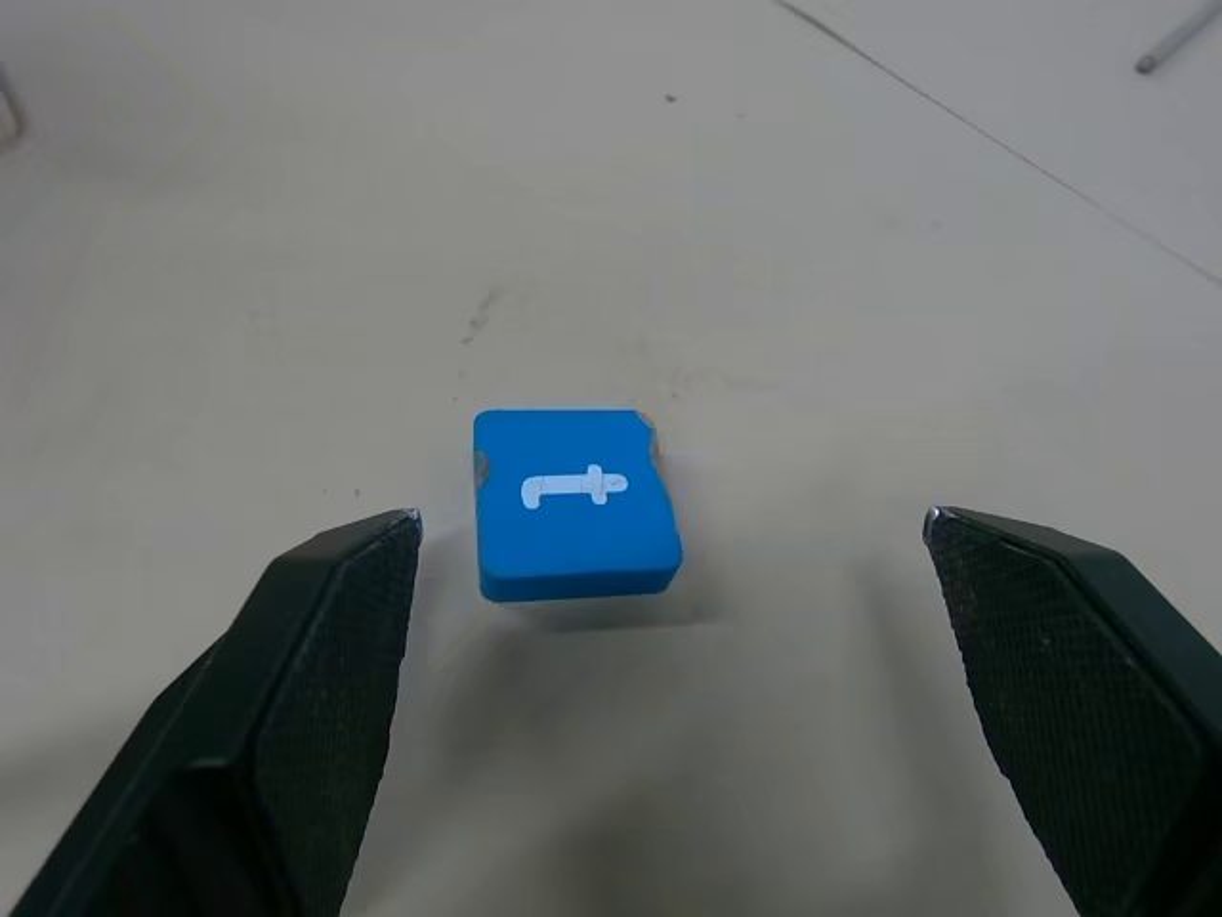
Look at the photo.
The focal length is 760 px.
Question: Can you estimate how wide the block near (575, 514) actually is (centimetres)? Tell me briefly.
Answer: In reality, the block near (575, 514) is 3.0 centimetres wide.

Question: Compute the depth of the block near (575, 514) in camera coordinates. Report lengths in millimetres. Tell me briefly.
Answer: The distance between the lens and the block near (575, 514) is 116 millimetres.

